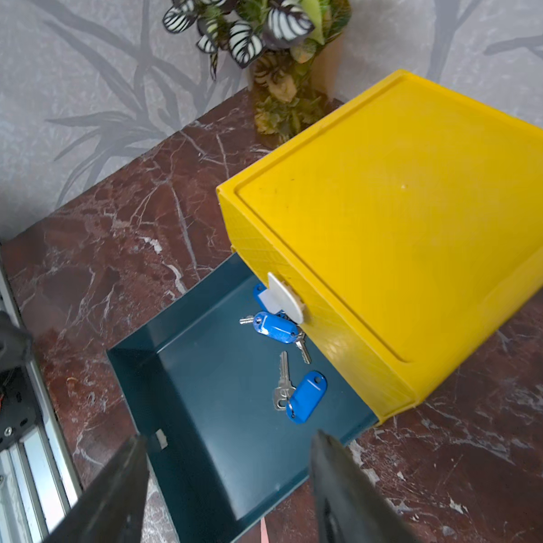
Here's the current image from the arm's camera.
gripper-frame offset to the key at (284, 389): Right 2 in / down 6 in / forward 6 in
